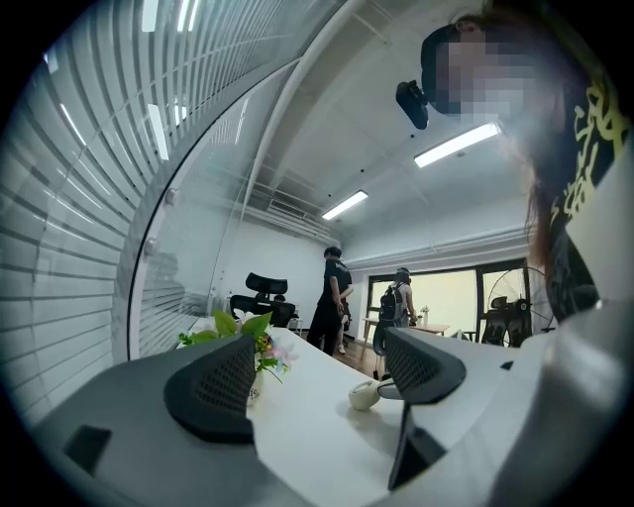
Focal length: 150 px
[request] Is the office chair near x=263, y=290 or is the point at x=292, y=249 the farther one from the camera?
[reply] the point at x=292, y=249
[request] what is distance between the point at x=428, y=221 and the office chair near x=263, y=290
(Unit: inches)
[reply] about 121.2 in
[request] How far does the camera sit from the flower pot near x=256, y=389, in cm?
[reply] about 23.0 cm
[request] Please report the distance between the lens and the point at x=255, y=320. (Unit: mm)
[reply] about 268 mm
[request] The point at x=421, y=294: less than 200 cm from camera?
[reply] no
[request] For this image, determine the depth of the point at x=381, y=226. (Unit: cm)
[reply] about 338.9 cm
